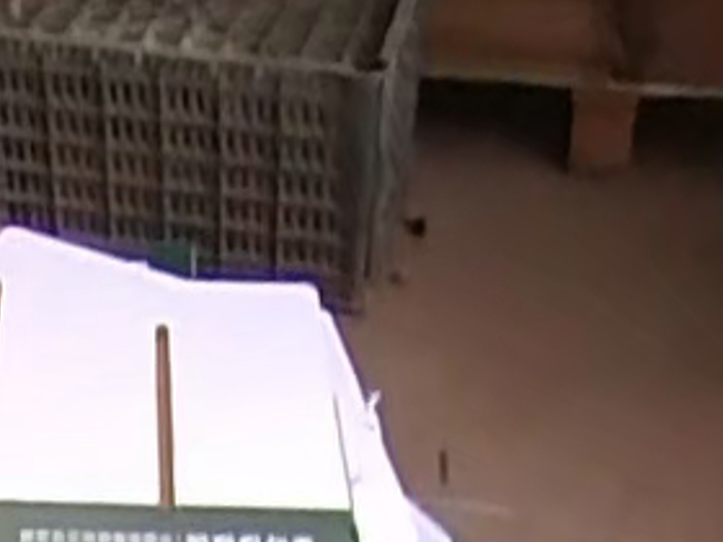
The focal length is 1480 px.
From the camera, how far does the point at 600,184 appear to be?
5.616 feet

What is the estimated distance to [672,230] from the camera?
68.12 inches

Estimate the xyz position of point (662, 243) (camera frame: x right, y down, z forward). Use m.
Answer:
(0.333, -0.029, 1.720)

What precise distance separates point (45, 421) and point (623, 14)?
30.48 inches

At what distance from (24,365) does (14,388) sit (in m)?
0.023

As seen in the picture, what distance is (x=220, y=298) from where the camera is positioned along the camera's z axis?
1.114 meters

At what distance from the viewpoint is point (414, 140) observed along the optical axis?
1654 mm

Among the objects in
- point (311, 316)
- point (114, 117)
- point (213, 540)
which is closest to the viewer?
point (213, 540)

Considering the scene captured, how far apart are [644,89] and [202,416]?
29.50 inches

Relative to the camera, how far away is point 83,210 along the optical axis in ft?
5.239

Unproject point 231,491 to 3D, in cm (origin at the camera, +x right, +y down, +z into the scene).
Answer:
(-10.4, 17.6, 117.4)

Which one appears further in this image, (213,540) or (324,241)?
(324,241)

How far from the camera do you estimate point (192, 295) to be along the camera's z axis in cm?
112.6

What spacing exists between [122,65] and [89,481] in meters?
0.454

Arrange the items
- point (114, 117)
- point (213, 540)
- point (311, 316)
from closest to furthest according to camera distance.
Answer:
point (213, 540) → point (311, 316) → point (114, 117)

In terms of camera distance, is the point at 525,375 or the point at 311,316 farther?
the point at 525,375

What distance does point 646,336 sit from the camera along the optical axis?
1.675m

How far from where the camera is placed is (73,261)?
1.132 meters

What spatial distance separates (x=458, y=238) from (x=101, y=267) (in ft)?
1.894

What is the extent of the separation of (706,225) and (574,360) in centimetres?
24.7

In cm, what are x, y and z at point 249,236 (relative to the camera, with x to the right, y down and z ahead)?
(-11.8, -3.7, 155.5)

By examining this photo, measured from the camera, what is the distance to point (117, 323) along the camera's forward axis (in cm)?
116.2

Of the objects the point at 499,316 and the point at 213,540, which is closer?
the point at 213,540
